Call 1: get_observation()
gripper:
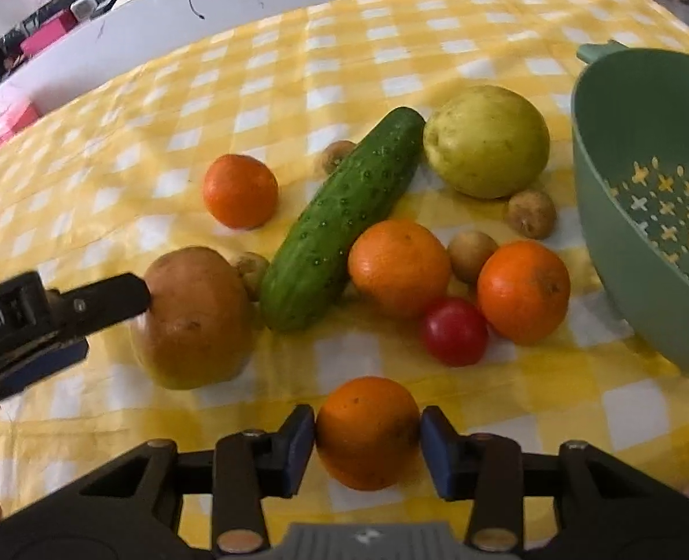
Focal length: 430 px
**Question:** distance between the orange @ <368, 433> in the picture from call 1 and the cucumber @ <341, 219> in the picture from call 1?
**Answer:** About 11.4 centimetres

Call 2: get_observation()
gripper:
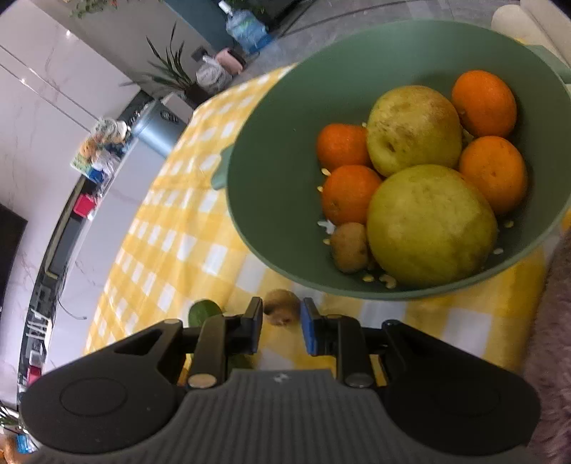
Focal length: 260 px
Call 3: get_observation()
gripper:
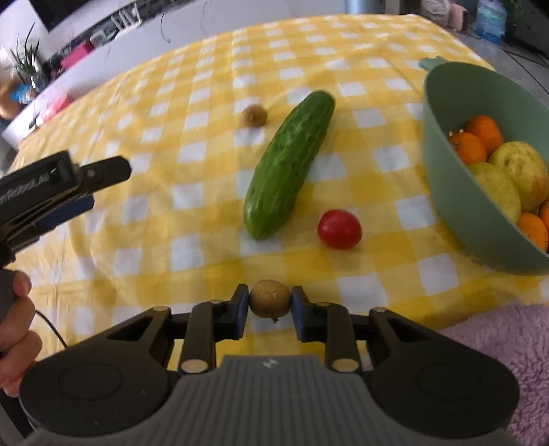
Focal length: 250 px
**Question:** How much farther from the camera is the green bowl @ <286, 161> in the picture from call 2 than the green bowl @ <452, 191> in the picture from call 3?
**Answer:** 6.1 centimetres

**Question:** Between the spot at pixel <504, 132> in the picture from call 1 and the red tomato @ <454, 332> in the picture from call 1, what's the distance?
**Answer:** About 10.0 centimetres

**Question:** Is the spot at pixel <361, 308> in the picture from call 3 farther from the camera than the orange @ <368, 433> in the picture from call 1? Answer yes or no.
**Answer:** Yes

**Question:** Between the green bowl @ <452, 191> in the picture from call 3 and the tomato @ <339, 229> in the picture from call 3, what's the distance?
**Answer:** About 7.8 centimetres

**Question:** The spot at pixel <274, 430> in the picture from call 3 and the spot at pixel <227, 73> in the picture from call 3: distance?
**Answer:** About 38.1 centimetres

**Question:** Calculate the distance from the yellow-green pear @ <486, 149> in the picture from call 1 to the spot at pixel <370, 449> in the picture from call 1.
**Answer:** About 14.9 centimetres

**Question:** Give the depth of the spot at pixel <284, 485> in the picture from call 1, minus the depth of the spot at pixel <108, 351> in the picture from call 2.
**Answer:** 2.9 centimetres

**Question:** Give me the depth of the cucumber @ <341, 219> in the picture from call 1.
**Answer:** About 20.6 centimetres

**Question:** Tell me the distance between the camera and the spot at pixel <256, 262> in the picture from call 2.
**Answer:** About 22.0 centimetres

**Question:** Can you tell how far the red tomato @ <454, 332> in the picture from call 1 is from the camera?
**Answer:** About 17.6 centimetres

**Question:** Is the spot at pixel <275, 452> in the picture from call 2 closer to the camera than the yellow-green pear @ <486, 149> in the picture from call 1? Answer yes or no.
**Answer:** Yes

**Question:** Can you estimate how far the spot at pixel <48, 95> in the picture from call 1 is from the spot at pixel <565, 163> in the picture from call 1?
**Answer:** About 208.1 centimetres

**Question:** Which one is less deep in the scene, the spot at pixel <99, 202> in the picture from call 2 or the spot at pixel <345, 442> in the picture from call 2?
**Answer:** The spot at pixel <345, 442> in the picture from call 2

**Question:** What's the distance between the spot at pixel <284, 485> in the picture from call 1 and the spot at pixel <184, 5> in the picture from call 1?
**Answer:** About 175.9 centimetres

